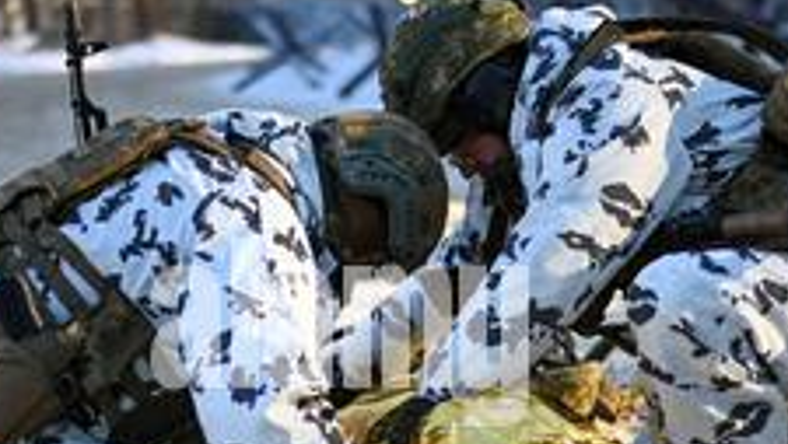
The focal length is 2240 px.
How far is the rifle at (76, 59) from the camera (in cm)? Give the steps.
Endpoints: (72, 0), (81, 144)
True size: about 30.6 cm
Size in the image = sqrt((81 - 72)^2 + (144 - 0)^2) = 144 px
Distance = focal length * true size / size in the image = 2240 * 30.6 / 144 = 476.0 cm
